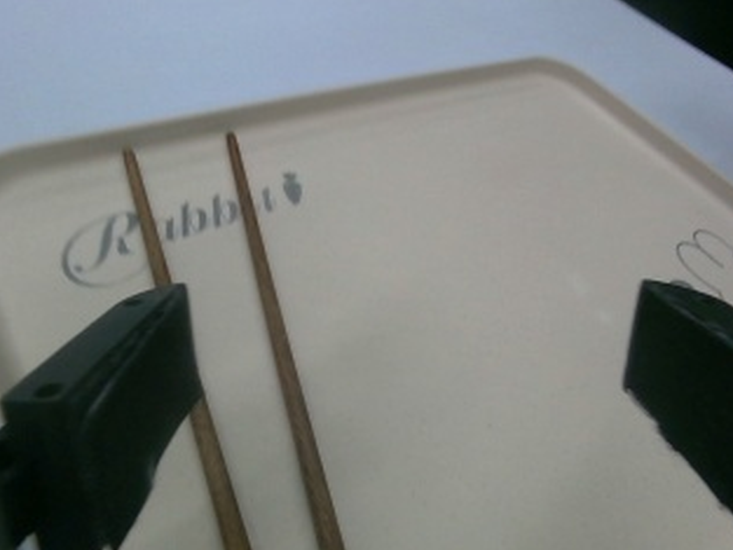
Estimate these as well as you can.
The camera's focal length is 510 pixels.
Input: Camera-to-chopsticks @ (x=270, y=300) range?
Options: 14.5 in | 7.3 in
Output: 7.3 in
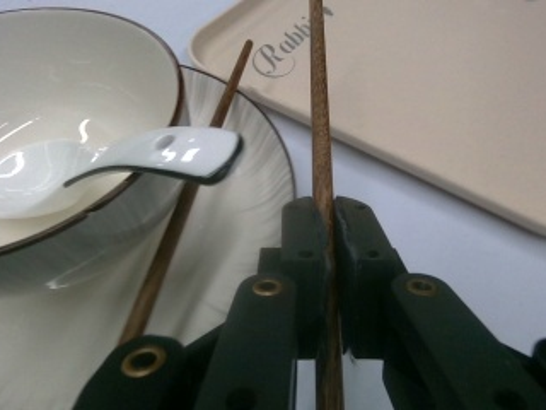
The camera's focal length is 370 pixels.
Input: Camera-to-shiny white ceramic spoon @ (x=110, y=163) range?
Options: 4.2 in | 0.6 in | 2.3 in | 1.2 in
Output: 4.2 in
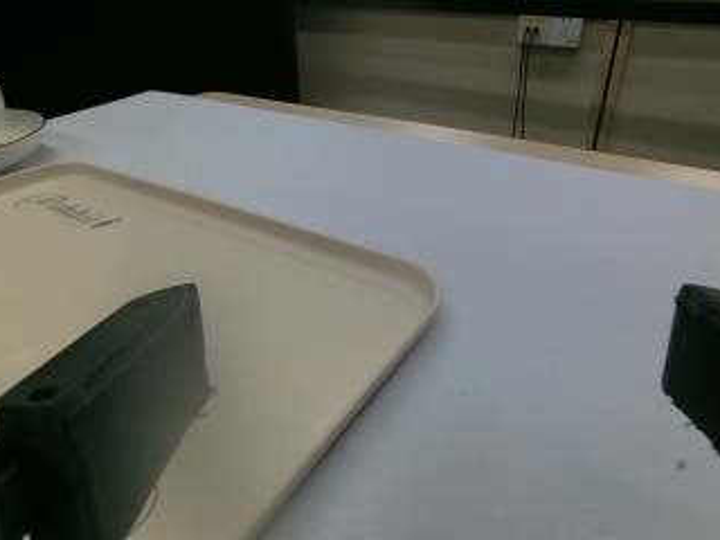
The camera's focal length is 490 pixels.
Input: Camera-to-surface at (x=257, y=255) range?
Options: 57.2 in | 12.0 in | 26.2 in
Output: 12.0 in
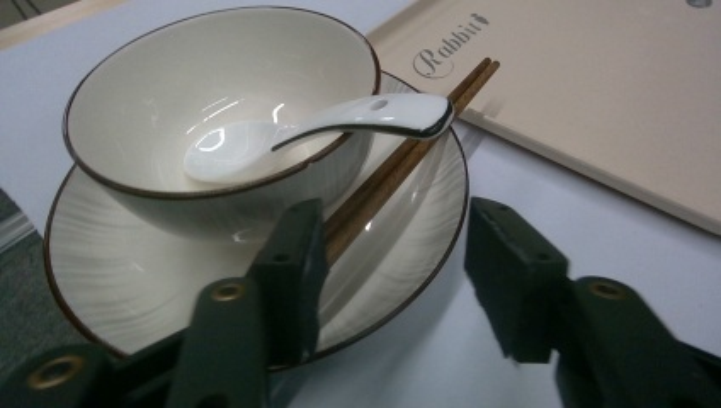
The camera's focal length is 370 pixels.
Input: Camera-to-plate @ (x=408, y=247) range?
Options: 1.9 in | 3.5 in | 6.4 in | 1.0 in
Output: 6.4 in
